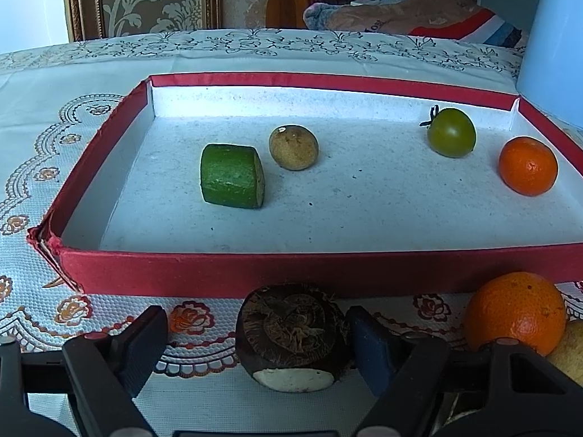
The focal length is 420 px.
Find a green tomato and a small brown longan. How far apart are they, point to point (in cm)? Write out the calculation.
Green tomato: pixel (450, 132), depth ≈ 26.0 cm
Small brown longan: pixel (293, 147), depth ≈ 24.2 cm
Offset across the image ≈ 11.1 cm
Depth offset = 26.0 − 24.2 = 1.8 cm
Distance = √(offset across the image² + depth offset²) = √(11.1² + 1.8²) = 11.2 cm
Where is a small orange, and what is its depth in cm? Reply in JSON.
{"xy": [528, 165], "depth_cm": 23.0}
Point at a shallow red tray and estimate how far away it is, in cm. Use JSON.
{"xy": [351, 272], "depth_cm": 16.0}
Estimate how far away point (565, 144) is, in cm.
25.1
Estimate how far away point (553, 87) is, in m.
0.37
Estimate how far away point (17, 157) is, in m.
0.27
